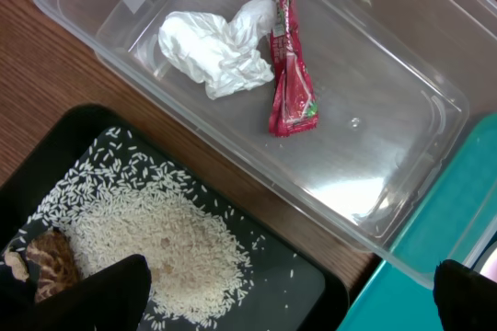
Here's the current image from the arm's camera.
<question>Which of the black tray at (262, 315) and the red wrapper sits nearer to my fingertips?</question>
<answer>The red wrapper</answer>
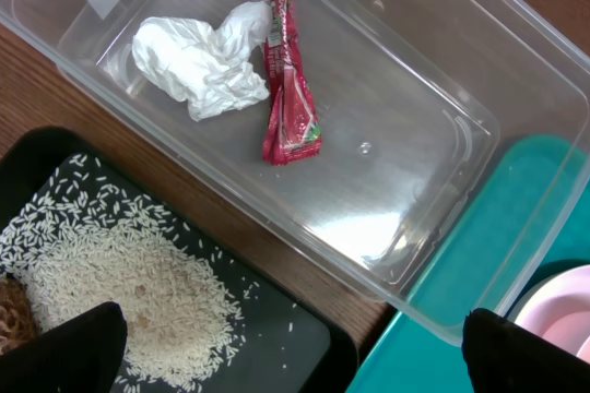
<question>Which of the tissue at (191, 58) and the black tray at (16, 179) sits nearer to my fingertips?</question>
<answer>The tissue</answer>
